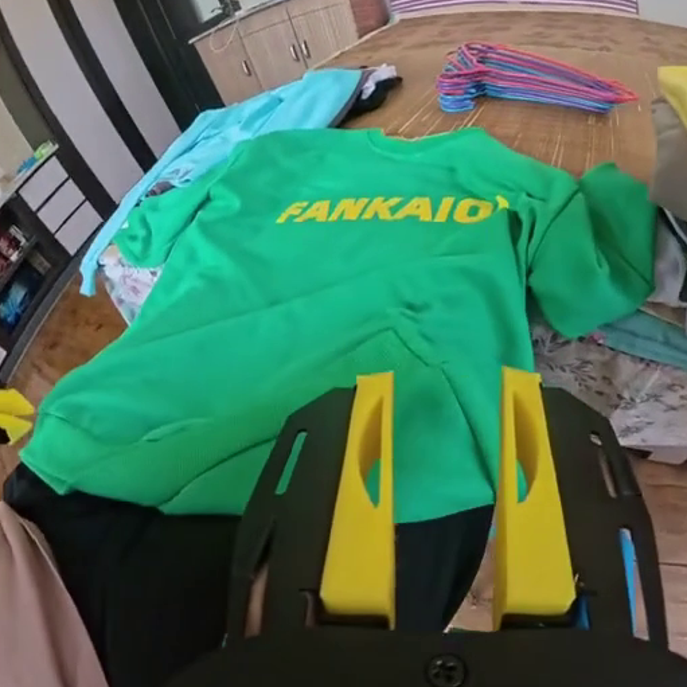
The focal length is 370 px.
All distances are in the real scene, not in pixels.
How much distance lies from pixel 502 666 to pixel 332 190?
59.0 centimetres

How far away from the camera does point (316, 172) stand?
59.6 cm

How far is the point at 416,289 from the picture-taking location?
348 millimetres

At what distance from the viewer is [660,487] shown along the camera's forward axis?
0.60m

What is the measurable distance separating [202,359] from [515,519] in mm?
383

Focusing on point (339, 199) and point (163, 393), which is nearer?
point (163, 393)

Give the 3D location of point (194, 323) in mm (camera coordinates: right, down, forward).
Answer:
(-179, -26, 441)

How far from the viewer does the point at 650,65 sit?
2.234 feet

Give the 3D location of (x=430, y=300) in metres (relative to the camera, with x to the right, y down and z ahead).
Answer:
(0.077, -0.040, 0.331)

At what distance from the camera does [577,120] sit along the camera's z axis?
535 mm

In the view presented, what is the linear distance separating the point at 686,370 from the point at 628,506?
40.1 cm

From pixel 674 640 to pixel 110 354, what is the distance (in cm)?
111.8

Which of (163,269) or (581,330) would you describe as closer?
(581,330)

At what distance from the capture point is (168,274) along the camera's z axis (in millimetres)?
546

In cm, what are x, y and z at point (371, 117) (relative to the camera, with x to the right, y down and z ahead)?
(3.7, -49.4, 75.1)

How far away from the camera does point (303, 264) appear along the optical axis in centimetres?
46.8

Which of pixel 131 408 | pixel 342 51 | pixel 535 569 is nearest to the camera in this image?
pixel 535 569

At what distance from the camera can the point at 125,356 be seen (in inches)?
16.29

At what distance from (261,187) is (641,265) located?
53.6 cm

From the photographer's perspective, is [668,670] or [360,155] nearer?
[668,670]

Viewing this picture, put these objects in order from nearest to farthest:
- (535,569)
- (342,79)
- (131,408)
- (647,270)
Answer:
(535,569) < (647,270) < (131,408) < (342,79)

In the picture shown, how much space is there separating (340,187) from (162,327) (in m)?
0.32

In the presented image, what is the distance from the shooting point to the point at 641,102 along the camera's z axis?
0.53 meters
